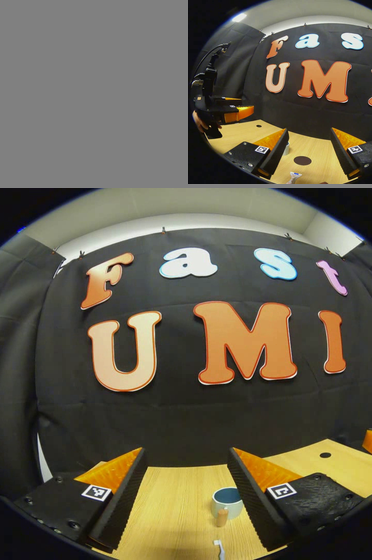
Question: Depth estimate for the surface at (365, 112), please. Measure in cm.
Answer: About 30.5 cm

Question: Depth difference? the surface at (277, 42) vs. the surface at (346, 114). Measure in cm.
Answer: About 46.8 cm

Question: Is the surface at (350, 101) farther from the camera than the surface at (326, 135)? Write 1 for yes and 0 for no.
Answer: 0

Question: What depth does the camera see the surface at (299, 89) at (cm)?
Answer: About 62.5 cm

Question: Quick sanity check: the surface at (322, 50) more than 30 cm out from the camera? Write 1 for yes and 0 for no.
Answer: 1

Question: I want to know how far the surface at (326, 135) is from the surface at (365, 112). Measure in cm.
Answer: About 36.8 cm

